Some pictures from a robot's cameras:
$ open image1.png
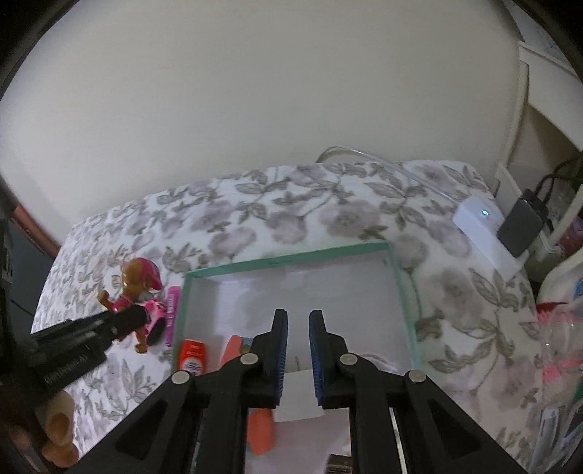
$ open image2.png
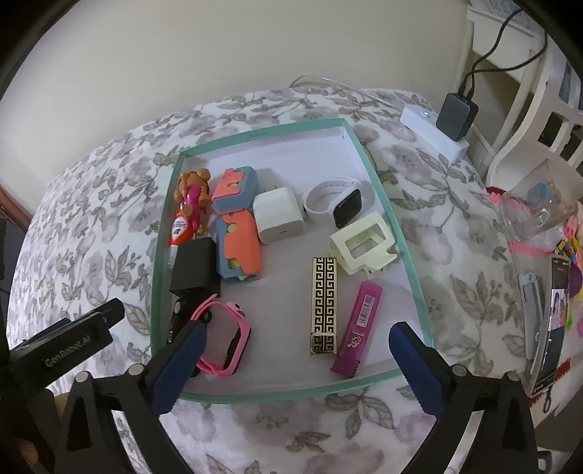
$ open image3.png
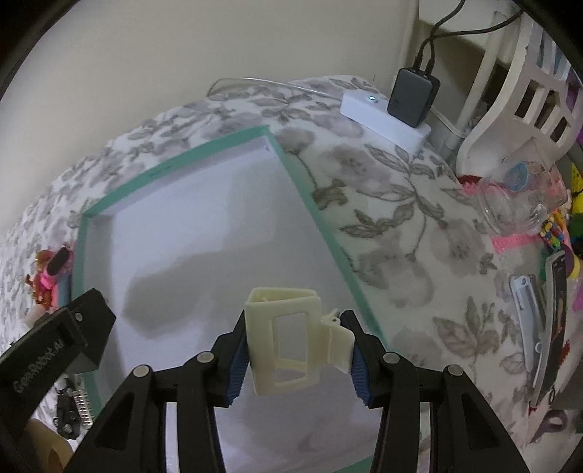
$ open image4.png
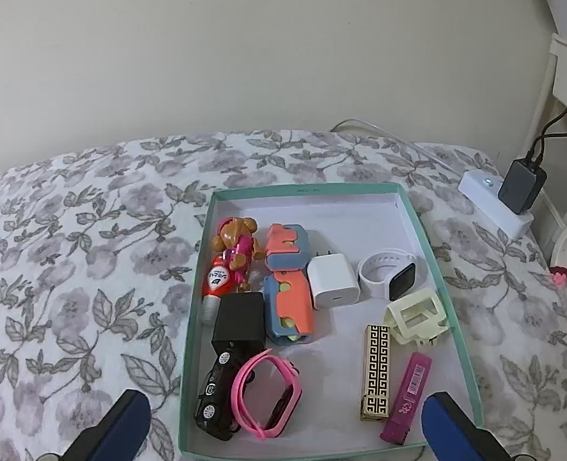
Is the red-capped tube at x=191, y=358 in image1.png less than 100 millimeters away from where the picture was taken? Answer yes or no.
No

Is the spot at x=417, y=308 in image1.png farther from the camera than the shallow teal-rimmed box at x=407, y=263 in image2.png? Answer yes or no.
Yes

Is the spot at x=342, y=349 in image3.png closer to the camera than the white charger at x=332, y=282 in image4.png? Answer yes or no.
Yes

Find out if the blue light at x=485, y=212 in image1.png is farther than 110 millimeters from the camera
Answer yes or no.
Yes

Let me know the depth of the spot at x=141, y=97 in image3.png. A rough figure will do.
254 millimeters

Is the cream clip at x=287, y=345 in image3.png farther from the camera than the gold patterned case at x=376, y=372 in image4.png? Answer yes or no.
No

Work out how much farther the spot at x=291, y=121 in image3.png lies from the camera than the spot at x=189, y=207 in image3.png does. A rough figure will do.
52 millimeters

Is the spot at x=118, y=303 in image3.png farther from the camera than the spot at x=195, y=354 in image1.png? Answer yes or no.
No

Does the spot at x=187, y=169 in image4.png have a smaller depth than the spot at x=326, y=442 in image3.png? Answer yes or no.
No

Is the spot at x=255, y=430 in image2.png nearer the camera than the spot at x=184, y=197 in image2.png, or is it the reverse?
The spot at x=255, y=430 in image2.png

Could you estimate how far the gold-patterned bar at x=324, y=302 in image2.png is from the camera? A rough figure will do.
173 millimeters

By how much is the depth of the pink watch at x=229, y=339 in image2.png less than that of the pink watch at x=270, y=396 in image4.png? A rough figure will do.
55 millimeters

